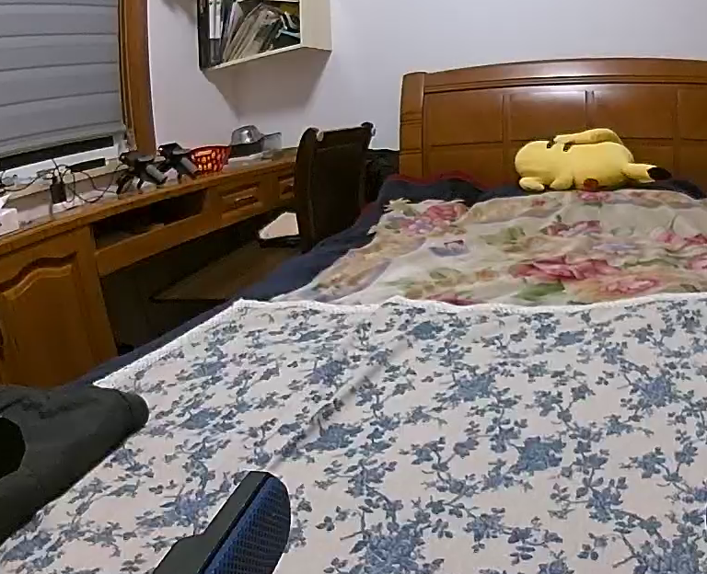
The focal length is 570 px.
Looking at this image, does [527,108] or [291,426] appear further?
[527,108]

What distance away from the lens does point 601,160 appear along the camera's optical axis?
1.66 m

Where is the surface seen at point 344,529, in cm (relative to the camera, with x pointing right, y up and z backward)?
(-1.3, -17.3, -40.5)

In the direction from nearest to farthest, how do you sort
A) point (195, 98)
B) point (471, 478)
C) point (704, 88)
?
1. point (471, 478)
2. point (704, 88)
3. point (195, 98)

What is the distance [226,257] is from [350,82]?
88.8cm

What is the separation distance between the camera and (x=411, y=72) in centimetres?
218.0

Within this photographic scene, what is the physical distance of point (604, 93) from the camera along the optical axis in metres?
1.81

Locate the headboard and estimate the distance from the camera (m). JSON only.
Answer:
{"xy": [595, 112], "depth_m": 1.835}

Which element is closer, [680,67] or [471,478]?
[471,478]

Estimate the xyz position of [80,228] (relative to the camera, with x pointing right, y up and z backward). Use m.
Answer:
(-0.731, 0.159, -1.430)

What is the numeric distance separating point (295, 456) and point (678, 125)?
178.1 centimetres

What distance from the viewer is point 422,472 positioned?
1.504 feet

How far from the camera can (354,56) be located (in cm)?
228.2

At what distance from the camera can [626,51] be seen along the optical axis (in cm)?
180.0

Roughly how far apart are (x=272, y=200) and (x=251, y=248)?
0.860 ft

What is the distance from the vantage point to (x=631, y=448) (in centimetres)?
42.4

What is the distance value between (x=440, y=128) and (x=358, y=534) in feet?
6.19

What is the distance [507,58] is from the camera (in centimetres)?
201.0
